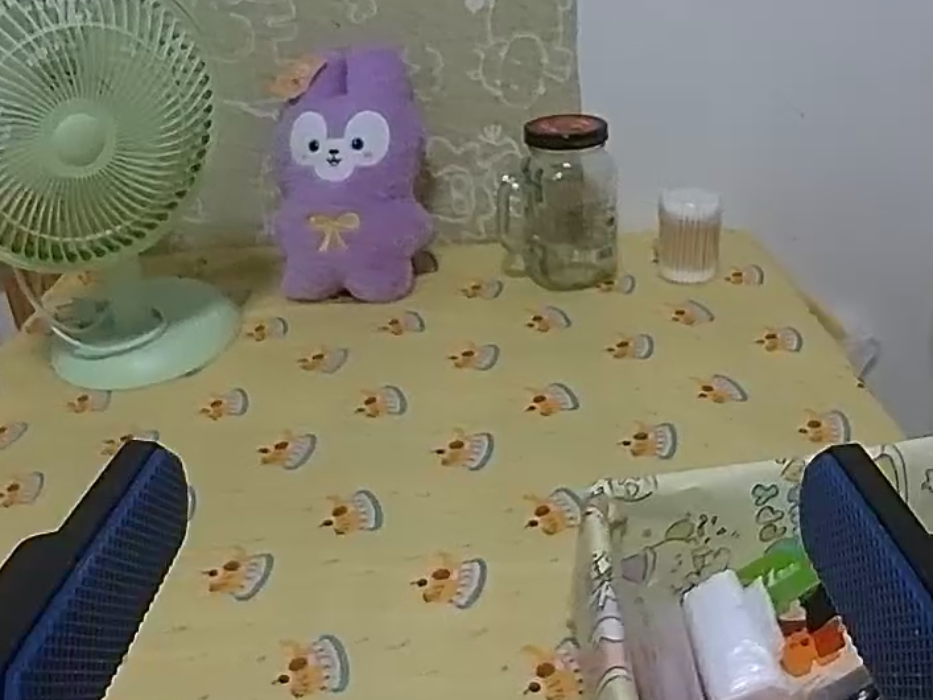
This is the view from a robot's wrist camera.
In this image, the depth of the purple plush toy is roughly sixty-eight centimetres.
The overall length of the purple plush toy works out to twenty-two centimetres.
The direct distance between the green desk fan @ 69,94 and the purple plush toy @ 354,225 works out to twenty-eight centimetres.
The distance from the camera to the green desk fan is forty-seven centimetres.
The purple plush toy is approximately twelve centimetres in width.
